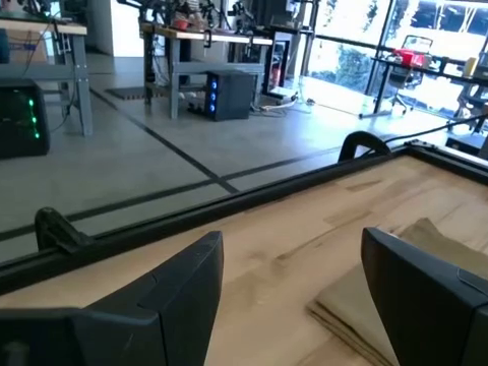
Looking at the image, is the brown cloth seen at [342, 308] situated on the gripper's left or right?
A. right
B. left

A.

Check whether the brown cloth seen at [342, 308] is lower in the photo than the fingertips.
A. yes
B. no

A.

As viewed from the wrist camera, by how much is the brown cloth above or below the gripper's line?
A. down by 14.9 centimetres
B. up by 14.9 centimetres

A.

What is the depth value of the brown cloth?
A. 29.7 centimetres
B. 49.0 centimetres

A.

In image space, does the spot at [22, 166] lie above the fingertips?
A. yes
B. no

A.

